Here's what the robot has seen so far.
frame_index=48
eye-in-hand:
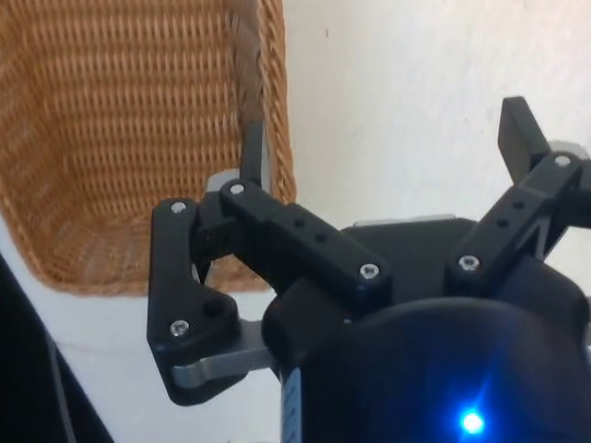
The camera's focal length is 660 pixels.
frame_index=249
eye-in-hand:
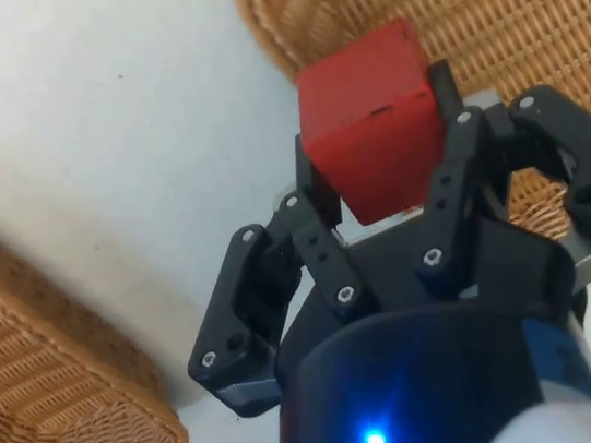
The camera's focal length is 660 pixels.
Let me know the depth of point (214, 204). 464 mm
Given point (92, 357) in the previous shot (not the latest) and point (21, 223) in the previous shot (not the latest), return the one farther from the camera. Point (92, 357) in the previous shot (not the latest)
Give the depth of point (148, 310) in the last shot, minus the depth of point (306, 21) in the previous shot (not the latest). 108 mm
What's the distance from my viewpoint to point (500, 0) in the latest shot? 359 mm
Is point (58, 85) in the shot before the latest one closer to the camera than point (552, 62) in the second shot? No
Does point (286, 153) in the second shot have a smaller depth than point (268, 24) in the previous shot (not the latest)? No
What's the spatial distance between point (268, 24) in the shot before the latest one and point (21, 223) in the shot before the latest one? 230 mm
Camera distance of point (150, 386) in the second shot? 539 mm
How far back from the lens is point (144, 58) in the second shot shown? 390 mm
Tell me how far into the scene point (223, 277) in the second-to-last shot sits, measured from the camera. 503 mm
